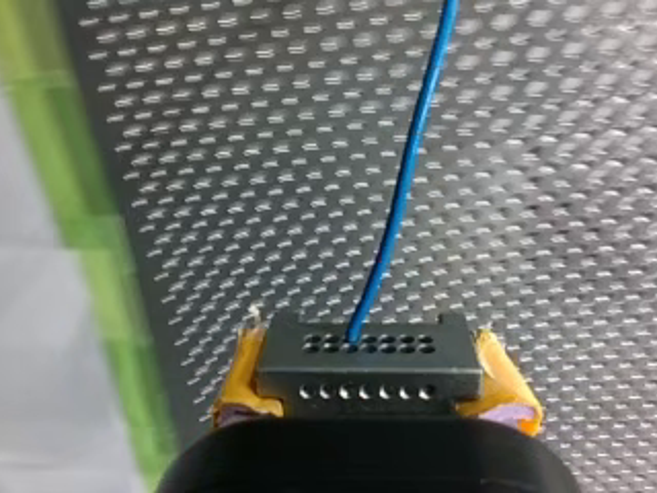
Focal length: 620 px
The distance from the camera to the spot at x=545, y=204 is 16 inches.
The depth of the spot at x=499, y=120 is 15 inches.
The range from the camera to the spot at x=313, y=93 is 15 inches.
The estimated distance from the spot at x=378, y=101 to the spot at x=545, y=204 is 5 inches.
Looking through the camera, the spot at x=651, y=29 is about 14 inches away.
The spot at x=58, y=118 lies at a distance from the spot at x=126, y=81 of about 2 inches.
